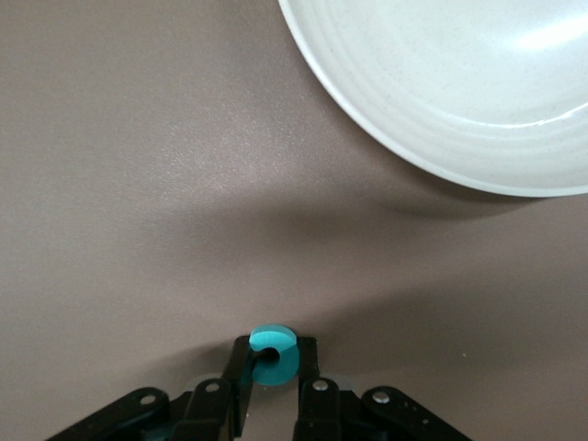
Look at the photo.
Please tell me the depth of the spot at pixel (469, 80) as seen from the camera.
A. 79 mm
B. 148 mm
B

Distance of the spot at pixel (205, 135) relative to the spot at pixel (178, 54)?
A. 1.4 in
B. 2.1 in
A

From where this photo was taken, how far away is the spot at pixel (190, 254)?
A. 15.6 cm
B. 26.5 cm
A

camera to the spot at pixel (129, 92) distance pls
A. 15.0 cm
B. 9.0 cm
A

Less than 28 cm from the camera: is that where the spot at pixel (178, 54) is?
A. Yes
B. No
A

